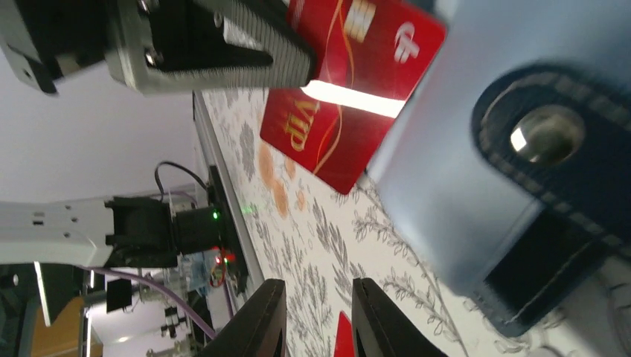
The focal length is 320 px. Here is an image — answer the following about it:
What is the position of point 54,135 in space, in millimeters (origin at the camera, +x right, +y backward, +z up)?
(-487, -587, 85)

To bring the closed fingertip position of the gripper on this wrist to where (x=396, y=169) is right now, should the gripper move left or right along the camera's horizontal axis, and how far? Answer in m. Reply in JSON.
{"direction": "right", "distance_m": 0.026}

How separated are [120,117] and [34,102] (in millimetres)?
125

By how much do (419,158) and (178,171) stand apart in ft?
2.465

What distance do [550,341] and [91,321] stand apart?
13.084ft

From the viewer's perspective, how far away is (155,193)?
0.785 metres

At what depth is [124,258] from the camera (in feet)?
1.209

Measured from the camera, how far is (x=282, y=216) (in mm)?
260

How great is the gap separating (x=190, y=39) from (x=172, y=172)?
0.682m

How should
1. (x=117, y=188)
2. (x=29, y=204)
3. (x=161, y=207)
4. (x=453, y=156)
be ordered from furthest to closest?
(x=117, y=188)
(x=161, y=207)
(x=29, y=204)
(x=453, y=156)

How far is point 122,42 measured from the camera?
0.123 metres

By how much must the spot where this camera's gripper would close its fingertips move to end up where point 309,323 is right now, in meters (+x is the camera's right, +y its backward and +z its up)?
(-0.007, -0.140, -0.072)

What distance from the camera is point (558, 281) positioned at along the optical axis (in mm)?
72

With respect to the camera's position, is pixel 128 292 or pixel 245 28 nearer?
pixel 245 28

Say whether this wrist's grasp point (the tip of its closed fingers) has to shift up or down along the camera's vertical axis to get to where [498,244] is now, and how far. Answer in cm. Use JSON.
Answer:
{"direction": "up", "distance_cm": 1.9}

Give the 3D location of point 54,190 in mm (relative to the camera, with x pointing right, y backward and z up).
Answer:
(-550, -662, -18)

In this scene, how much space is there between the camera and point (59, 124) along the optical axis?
577 mm

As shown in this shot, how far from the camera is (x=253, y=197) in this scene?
1.096ft

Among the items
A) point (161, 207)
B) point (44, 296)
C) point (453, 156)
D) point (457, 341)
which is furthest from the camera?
point (44, 296)

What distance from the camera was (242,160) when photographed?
1.174 ft

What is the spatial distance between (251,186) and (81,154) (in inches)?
19.95

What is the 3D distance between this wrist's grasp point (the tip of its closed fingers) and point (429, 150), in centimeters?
5.4

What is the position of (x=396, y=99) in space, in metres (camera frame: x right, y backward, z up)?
(0.028, -0.113, 0.029)

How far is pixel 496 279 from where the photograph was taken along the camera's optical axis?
0.264 feet

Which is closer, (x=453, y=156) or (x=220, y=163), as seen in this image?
(x=453, y=156)

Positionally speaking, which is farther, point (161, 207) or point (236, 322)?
point (161, 207)
